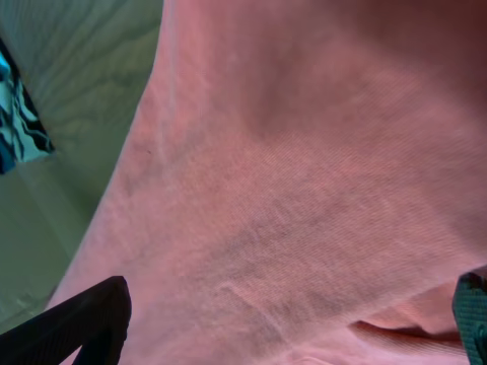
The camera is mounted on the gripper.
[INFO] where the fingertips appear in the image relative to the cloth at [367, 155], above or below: below
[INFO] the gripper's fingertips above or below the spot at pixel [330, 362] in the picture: above
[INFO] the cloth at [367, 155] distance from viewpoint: 0.11 meters
